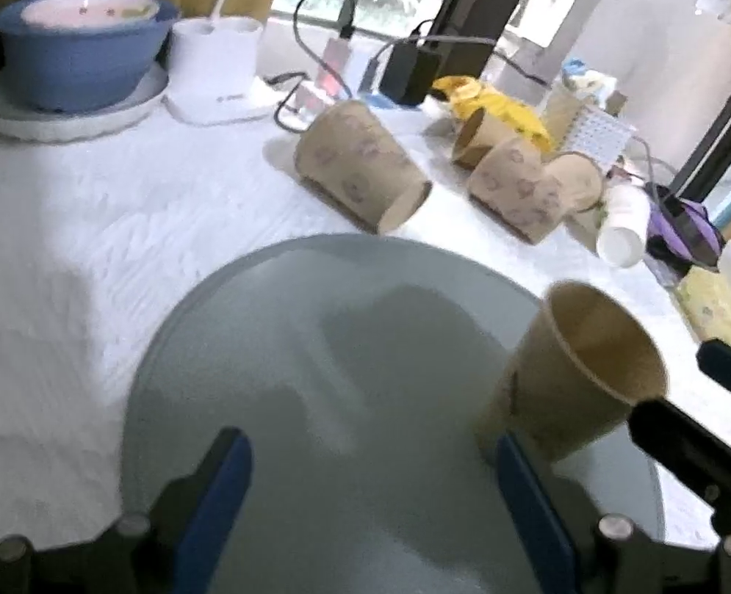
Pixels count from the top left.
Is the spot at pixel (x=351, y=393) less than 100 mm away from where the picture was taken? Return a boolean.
False
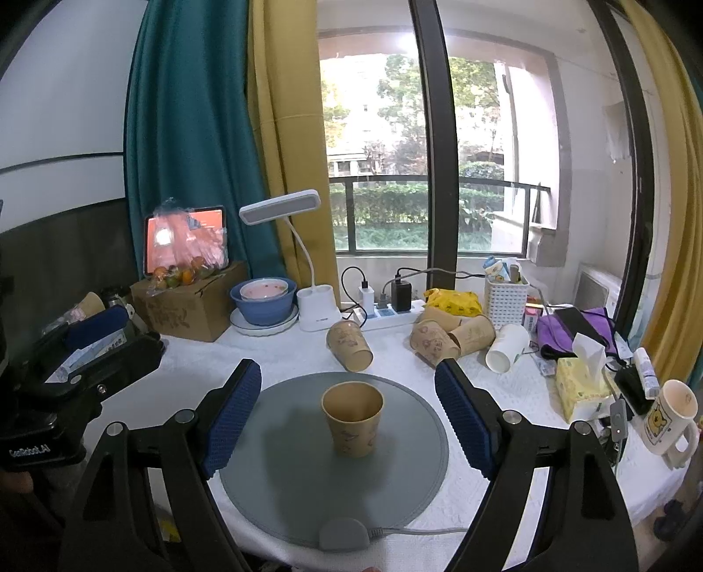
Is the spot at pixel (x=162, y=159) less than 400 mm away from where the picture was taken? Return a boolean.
False
